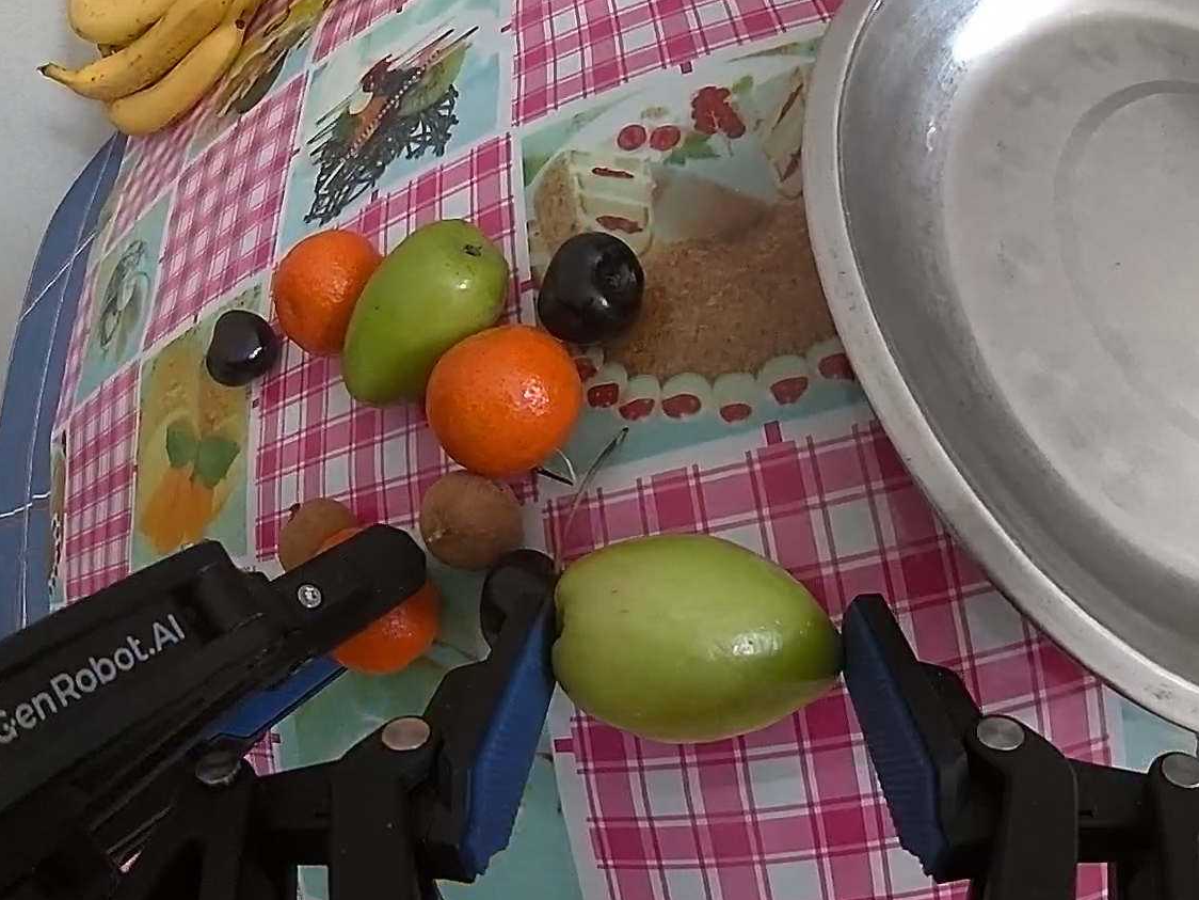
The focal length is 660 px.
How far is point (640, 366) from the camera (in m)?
0.165
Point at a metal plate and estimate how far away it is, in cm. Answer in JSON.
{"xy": [1180, 273], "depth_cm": 12.7}
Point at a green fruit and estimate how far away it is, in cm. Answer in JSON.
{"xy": [688, 640], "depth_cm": 10.2}
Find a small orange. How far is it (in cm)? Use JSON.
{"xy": [505, 394], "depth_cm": 14.0}
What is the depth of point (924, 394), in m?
0.114
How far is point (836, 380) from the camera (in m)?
0.149
